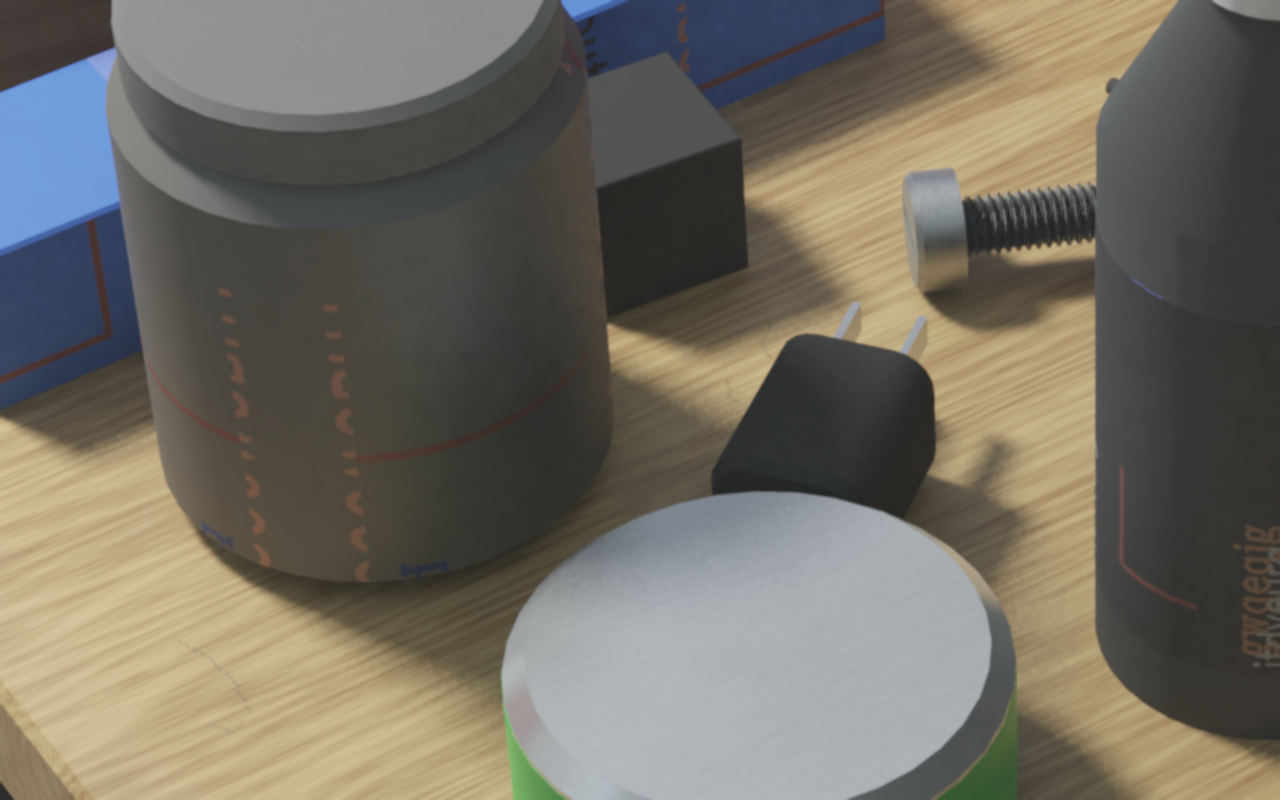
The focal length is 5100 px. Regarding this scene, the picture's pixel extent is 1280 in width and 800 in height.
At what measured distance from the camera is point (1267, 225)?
79.6 centimetres

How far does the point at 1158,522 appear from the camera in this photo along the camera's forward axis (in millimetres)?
844

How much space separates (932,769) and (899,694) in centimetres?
1.7

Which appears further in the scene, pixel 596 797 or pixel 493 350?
pixel 493 350

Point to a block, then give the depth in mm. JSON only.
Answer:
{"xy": [663, 184], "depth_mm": 947}

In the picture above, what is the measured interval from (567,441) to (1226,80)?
161 mm

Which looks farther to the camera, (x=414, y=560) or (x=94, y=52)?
(x=94, y=52)

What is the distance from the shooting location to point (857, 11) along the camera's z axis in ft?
3.322

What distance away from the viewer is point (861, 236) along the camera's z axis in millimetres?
975

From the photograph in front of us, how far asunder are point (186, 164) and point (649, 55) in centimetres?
15.6

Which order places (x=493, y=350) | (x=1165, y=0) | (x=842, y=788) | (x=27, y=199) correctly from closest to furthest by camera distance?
(x=842, y=788), (x=493, y=350), (x=27, y=199), (x=1165, y=0)

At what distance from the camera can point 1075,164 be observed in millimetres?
988

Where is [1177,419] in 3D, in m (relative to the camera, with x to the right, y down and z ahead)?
(0.087, 0.003, 0.827)

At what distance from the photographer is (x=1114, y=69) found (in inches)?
39.79

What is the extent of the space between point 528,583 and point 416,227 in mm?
85

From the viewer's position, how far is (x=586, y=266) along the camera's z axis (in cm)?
89.0

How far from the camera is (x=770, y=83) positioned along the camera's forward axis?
3.316 ft

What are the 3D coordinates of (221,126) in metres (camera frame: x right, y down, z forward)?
(-0.069, -0.045, 0.844)
